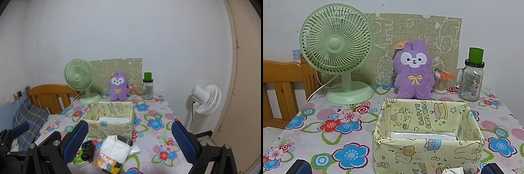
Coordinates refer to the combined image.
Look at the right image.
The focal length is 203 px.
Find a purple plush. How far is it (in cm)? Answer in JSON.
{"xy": [412, 72], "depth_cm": 67.4}
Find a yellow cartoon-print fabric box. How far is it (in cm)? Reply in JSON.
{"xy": [427, 149], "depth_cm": 33.2}
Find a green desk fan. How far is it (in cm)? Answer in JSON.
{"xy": [337, 52], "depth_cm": 53.7}
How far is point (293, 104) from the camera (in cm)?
83.3
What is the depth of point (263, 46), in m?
0.74
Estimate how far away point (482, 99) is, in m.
0.70
